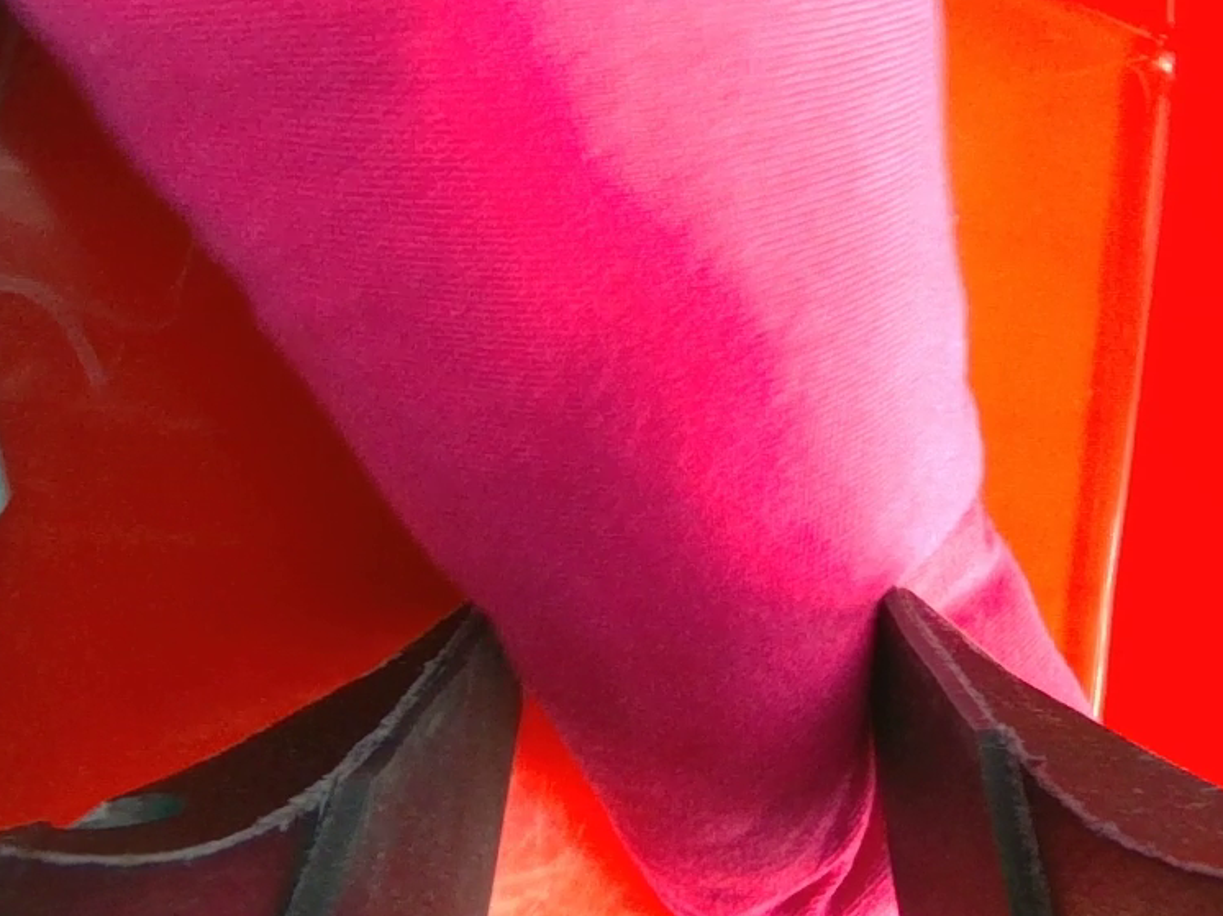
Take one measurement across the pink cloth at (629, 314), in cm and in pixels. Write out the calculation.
True size ~ 8.0 cm
Endpoints: (387, 492), (940, 88)
Apparent size = sqrt((940 - 387)**2 + (492 - 88)**2) = 685 px
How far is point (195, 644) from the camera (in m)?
0.131
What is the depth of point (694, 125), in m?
0.108
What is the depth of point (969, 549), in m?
0.149
